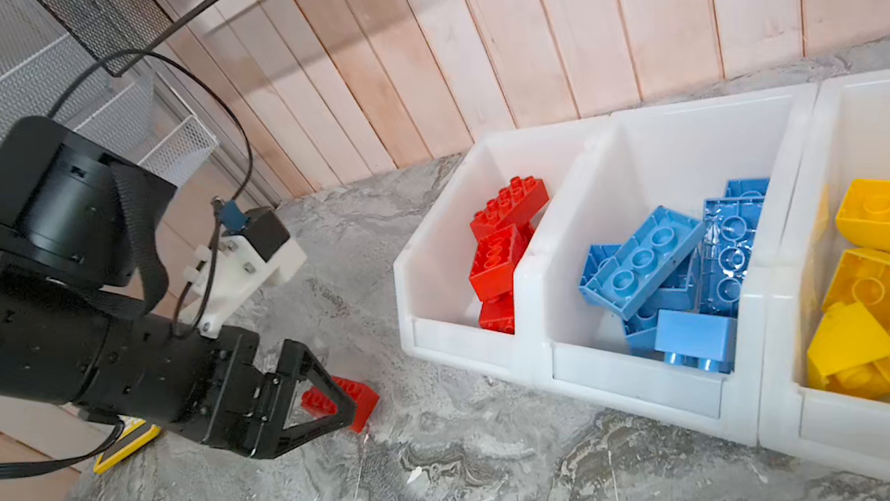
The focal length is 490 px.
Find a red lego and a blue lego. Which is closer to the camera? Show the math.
Red lego: pixel (523, 196), depth ≈ 39.7 cm
Blue lego: pixel (664, 242), depth ≈ 27.5 cm
Compare the depths: 27.5 < 39.7
Answer: blue lego
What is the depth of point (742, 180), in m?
0.317
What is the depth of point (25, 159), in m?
0.220
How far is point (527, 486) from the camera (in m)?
0.289
